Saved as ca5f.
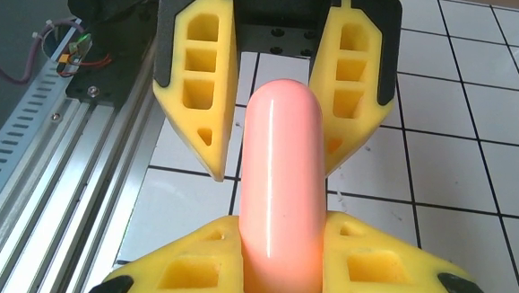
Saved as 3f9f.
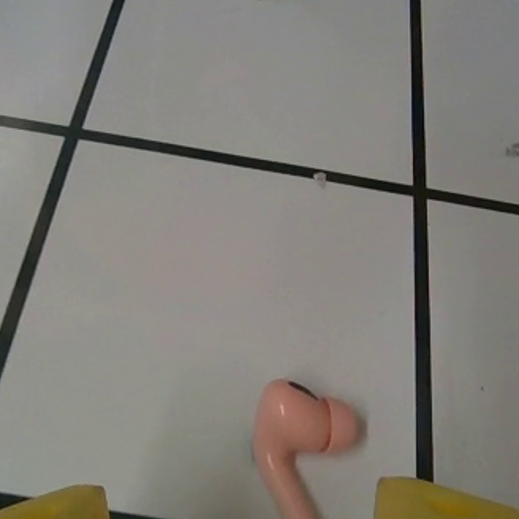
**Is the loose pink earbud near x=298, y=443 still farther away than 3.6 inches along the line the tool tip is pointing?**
No

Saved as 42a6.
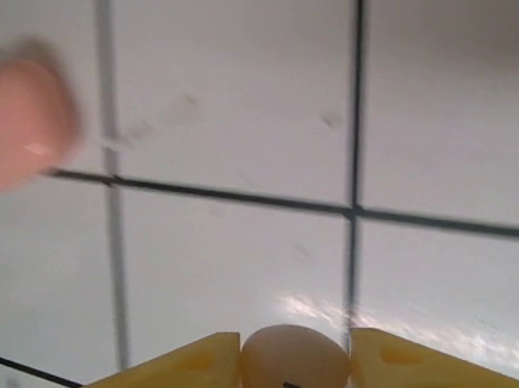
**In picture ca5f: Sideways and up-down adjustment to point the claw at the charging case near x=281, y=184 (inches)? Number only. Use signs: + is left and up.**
[+0.0, +0.8]

